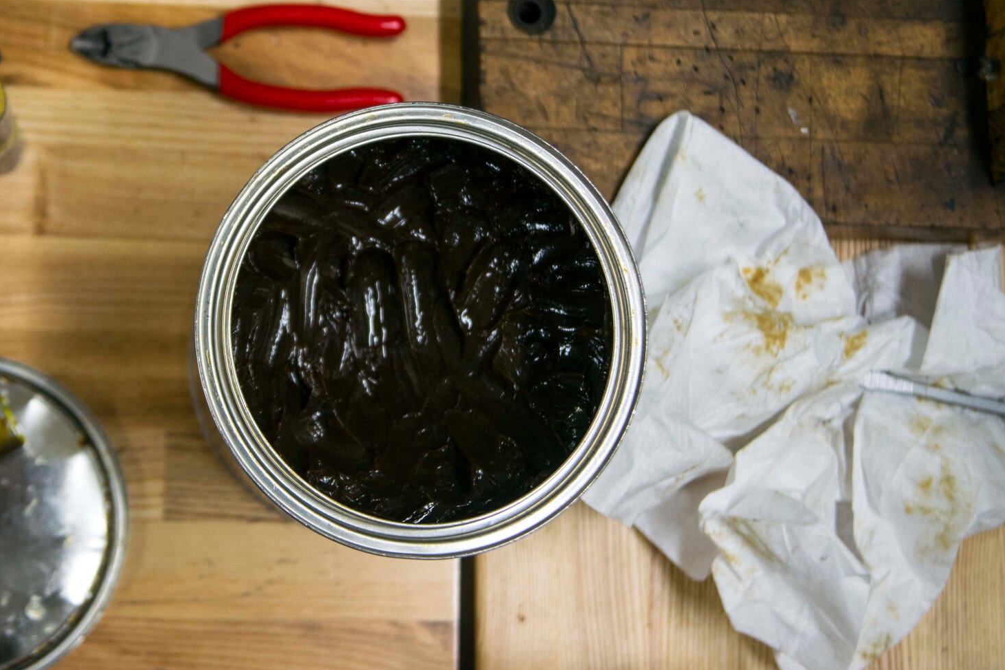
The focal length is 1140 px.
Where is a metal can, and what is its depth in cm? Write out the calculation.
Position in the image: (248, 433)
Edge pixels: (215, 449), (612, 218)
Apparent size = √((612 - 215)² + (449 - 218)²) = 459 px
Physical size ≈ 16.7 cm
Distance = focal length × physical size / apparent size = 1140 × 16.7 / 459 = 41.5 cm
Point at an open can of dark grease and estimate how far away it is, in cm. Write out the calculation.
Position in the image: (417, 331)
Edge pixels: (244, 480), (591, 186)
Apparent size = √((591 - 244)² + (480 - 186)²) = 455 px
Physical size ≈ 18.1 cm
Distance = focal length × physical size / apparent size = 1140 × 18.1 / 455 = 45.3 cm
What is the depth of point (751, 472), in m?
0.53
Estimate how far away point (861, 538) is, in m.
0.54
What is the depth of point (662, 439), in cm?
53.3
